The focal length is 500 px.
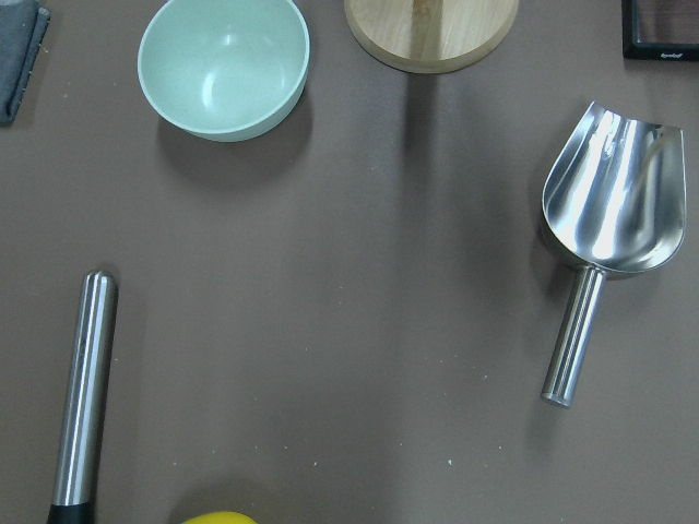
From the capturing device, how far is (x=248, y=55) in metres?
0.43

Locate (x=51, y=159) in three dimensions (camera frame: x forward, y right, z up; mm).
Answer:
(442, -262, 88)

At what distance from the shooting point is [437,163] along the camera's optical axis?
409 mm

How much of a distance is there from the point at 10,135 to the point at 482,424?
469 mm

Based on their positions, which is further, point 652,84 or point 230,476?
point 652,84

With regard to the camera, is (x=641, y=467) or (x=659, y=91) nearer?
(x=641, y=467)

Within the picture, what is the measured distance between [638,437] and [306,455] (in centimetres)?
23.5

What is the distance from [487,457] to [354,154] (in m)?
0.25

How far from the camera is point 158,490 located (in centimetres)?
37.4

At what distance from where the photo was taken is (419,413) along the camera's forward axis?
369 mm

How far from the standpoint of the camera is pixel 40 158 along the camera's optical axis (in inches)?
17.45

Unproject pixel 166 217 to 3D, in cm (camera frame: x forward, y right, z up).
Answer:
(42.0, -15.3, 3.5)

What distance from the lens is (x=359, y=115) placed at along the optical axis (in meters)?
0.42

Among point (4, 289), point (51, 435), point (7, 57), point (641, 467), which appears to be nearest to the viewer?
point (641, 467)

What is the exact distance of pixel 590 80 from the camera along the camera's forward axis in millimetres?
412

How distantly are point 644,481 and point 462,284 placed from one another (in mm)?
182

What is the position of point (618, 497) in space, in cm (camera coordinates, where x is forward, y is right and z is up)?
(34.5, 18.4, -16.3)

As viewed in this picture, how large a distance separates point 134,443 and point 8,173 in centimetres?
26.3

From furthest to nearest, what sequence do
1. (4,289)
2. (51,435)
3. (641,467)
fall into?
(4,289) → (51,435) → (641,467)

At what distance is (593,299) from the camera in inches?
12.92

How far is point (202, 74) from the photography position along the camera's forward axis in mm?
429

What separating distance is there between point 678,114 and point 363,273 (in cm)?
28.1

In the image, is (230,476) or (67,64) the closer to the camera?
(230,476)
